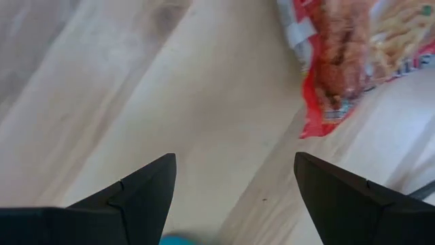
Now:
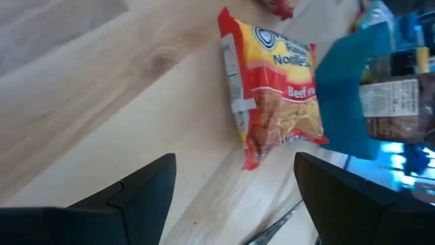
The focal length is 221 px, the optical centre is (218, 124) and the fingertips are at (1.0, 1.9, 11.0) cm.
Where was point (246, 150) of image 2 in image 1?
[307, 108]
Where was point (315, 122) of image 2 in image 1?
out of view
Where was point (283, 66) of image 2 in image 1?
out of view
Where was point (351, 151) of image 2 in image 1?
out of view
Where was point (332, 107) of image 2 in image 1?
out of view
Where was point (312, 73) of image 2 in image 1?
out of view
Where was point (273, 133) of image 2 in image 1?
[362, 68]
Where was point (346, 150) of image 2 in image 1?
out of view
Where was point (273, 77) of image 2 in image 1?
out of view
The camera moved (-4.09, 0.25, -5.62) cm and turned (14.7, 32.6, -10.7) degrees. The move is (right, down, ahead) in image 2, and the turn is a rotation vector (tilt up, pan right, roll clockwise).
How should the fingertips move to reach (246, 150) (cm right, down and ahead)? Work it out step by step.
Match in image 1: (307, 108)
Lens distortion: small
Without the rotation = (307, 108) rotated by (-14.7, -32.6, 10.7) degrees = (173, 170)
Parallax in x = 173 − 246 = -73 px
Pixels from centre = 173 − 218 = -45 px
Depth = (focal length × move right − pixels from centre × move ahead) / parallax = (221 × (-4.09) − (-45) × (-5.62)) / (-73) = (-903.89 − 252.9) / (-73) = -1156.79 / (-73) = 15.8 cm
Right of the camera = (x − centre x) × depth / focal length = (246 − 218) × 15.8 / 221 = 2.0 cm
Down from the camera = (y − centre y) × depth / focal length = (150 − 124) × 15.8 / 221 = 1.9 cm
From the fingertips = (right, down, depth) − fingertips = (2.0, 1.9, 15.8) − (1.0, 1.9, 11.0) = (1.0, 0.0, 4.8) cm
Is that point where the fingertips would close? no
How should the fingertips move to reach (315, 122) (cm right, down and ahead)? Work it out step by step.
Match in image 1: out of view, so can't triangulate
Depth ≈ 21.2 cm
Right of the camera = (x − centre x) × depth / focal length = (315 − 218) × 21.2 / 221 = 9.3 cm
Down from the camera = (y − centre y) × depth / focal length = (122 − 124) × 21.2 / 221 = -0.2 cm
From the fingertips = (right, down, depth) − fingertips = (9.3, -0.2, 21.2) − (1.0, 1.9, 11.0) = (8.3, -2.1, 10.2) cm
Is that point where the fingertips would close? no
